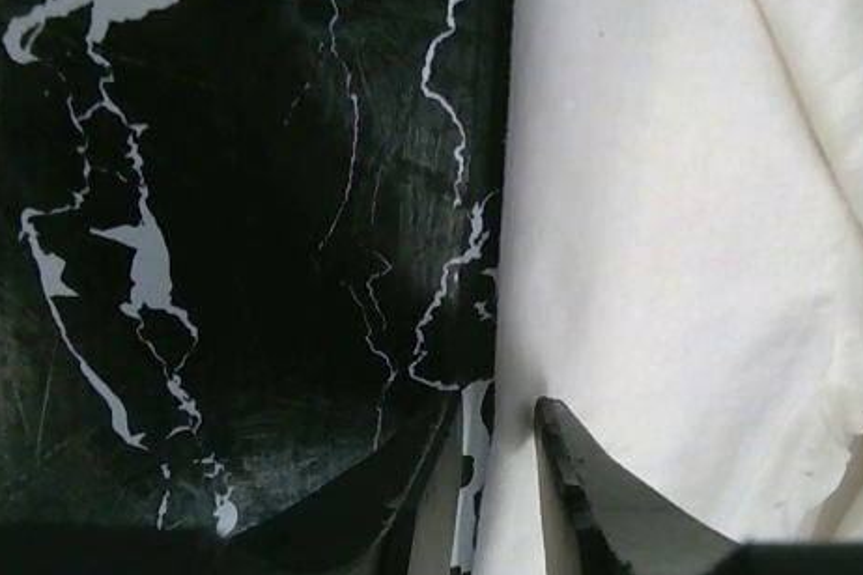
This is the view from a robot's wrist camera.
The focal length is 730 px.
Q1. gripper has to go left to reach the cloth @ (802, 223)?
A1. no

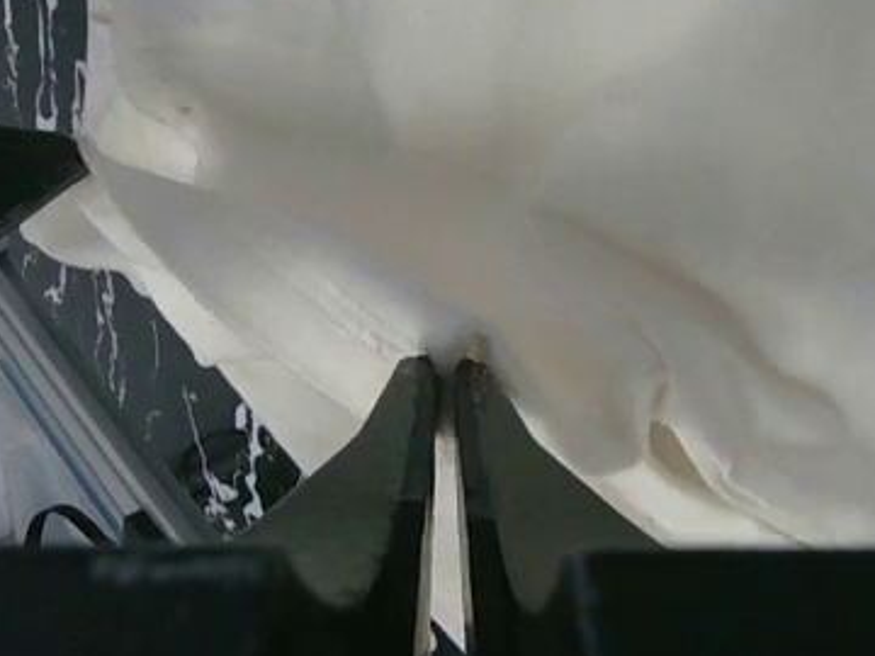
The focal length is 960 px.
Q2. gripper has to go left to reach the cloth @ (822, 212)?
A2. no

